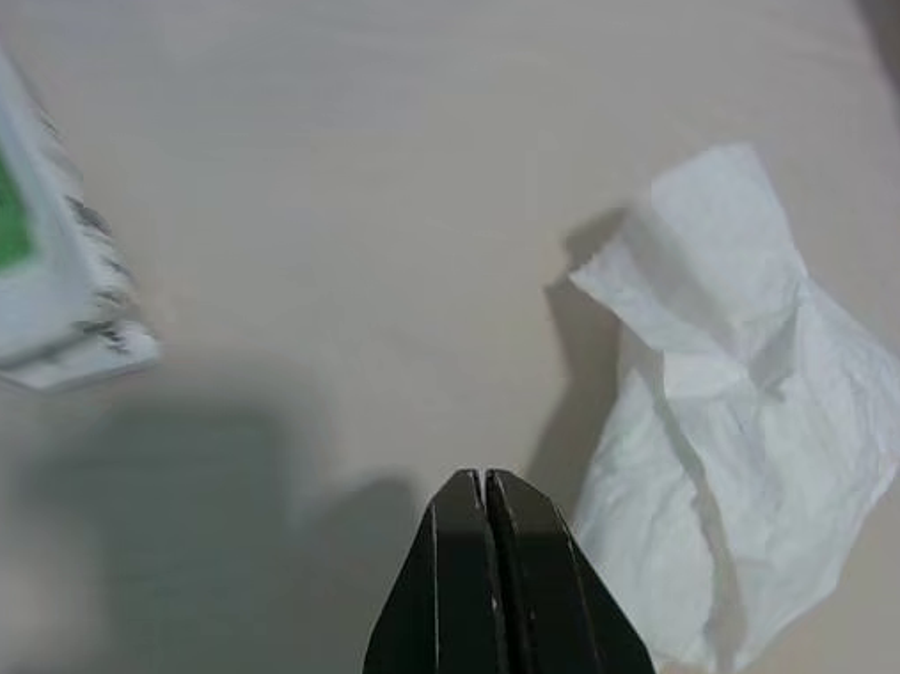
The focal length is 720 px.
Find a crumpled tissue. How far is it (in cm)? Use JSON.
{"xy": [744, 462], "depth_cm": 13.9}
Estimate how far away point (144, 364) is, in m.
0.174
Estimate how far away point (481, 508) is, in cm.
9.0
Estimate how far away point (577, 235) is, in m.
0.195
